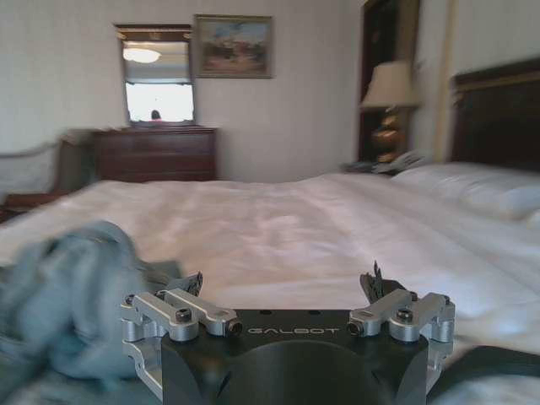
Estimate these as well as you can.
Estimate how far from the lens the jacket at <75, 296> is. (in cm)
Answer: Roughly 37 cm from the viewpoint.
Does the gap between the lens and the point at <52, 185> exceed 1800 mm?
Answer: Yes
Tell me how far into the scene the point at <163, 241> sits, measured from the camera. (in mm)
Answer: Its depth is about 861 mm.
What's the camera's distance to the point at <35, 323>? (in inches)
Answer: Around 15 in.
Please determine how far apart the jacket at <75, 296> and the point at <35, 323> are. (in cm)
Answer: Roughly 7 cm.
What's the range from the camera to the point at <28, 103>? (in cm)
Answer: Looks like 333 cm.
